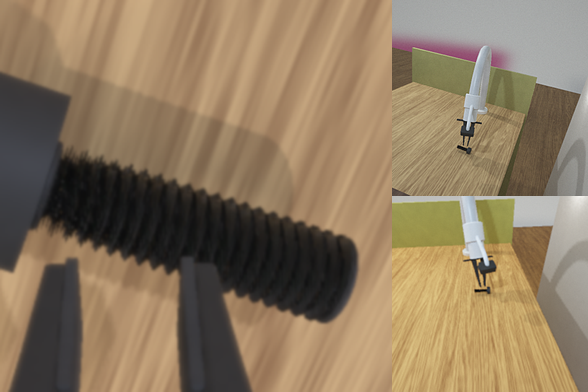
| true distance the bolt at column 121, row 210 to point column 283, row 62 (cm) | 4.1 |
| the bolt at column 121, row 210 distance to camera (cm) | 12.0 |
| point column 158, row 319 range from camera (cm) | 15.1 |
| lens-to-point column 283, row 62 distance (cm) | 13.7 |
